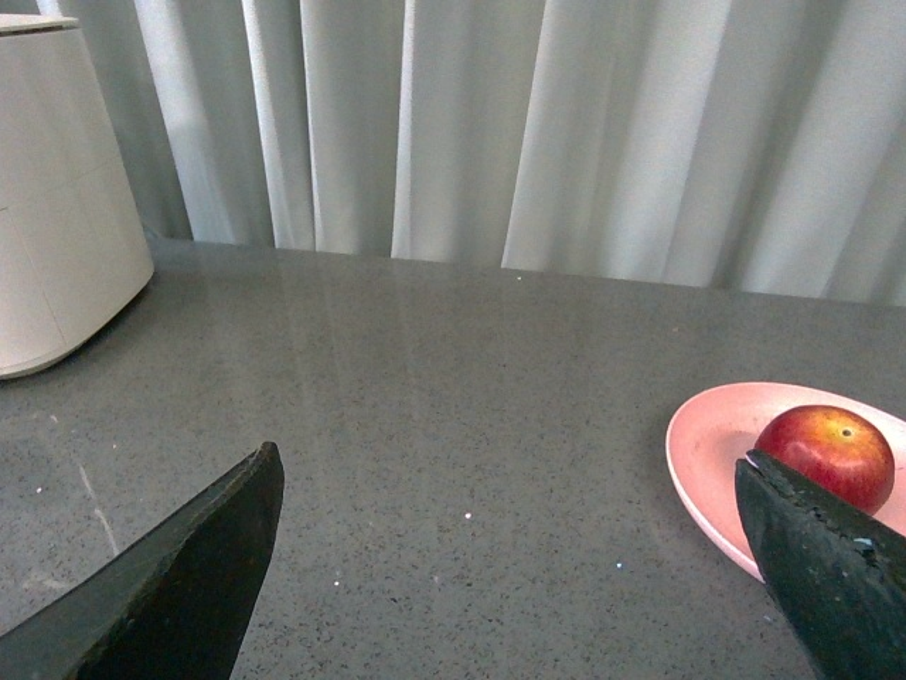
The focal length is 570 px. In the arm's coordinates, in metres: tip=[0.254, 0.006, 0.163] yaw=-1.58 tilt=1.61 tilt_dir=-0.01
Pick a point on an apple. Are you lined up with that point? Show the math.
Apple: at (826, 442)
Spot straight below the gripper: below the image
Error right in the image ≈ 0.237 m
Error up in the image ≈ 0.211 m
Image right, in the arm's axes = (cos(yaw), sin(yaw)) = (cos(-1.58), sin(-1.58)) = (-0.009, -1.000)
Image up, in the arm's axes = (-sin(yaw), cos(yaw)) = (1.000, -0.009)
Move = error right * image right + error up * image up = 0.237 * (-0.009, -1.000) + 0.211 * (1.000, -0.009) = (0.209, -0.239) m
Target = tip + move = (0.254, 0.006) + (0.209, -0.239) = (0.463, -0.233) m
Distance to move = sqrt(0.209^2 + (-0.239)^2) = 0.317 m
Lined up (within 0.02 m)? 0.317 >= 0.02, so no
